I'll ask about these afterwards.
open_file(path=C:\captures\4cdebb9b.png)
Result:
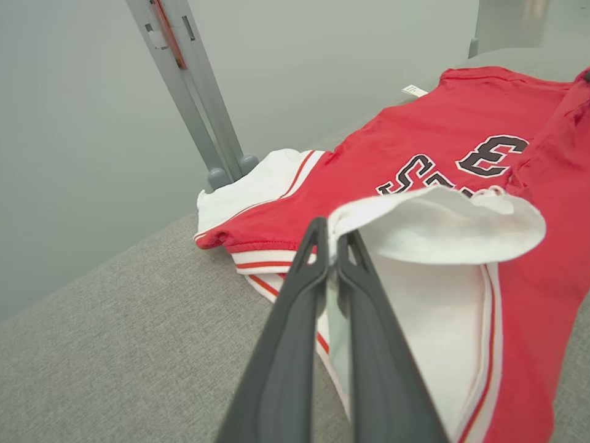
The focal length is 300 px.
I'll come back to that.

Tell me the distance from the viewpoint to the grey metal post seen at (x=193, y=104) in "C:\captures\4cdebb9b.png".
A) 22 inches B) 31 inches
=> A
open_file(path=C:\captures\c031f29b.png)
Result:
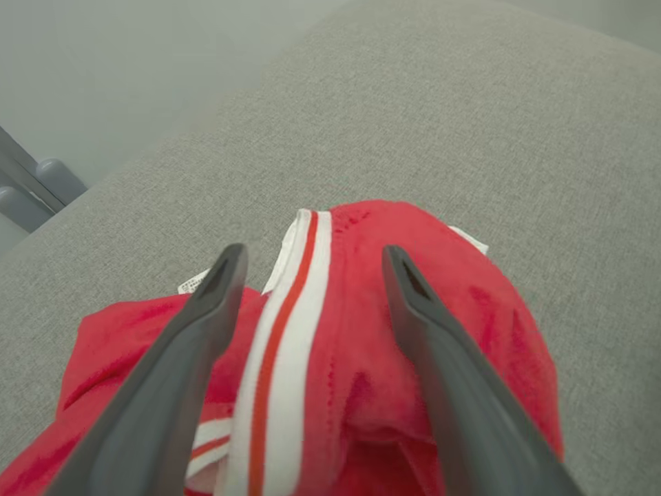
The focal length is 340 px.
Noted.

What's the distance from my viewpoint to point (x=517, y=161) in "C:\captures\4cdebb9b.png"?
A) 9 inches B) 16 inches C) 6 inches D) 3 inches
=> A
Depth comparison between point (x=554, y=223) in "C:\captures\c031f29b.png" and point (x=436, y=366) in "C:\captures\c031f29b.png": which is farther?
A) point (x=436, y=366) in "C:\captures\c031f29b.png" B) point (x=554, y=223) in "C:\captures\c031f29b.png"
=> B
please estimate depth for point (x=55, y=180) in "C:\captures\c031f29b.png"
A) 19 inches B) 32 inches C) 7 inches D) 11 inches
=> A
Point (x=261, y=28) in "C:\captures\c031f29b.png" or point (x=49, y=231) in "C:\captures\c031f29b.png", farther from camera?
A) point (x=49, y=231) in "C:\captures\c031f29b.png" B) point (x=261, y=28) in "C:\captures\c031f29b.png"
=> B
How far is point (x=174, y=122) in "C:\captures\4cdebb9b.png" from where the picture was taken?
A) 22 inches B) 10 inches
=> A
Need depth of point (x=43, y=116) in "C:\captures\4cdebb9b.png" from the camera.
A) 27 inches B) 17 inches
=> B
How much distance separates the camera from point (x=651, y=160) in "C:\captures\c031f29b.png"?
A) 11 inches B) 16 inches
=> A
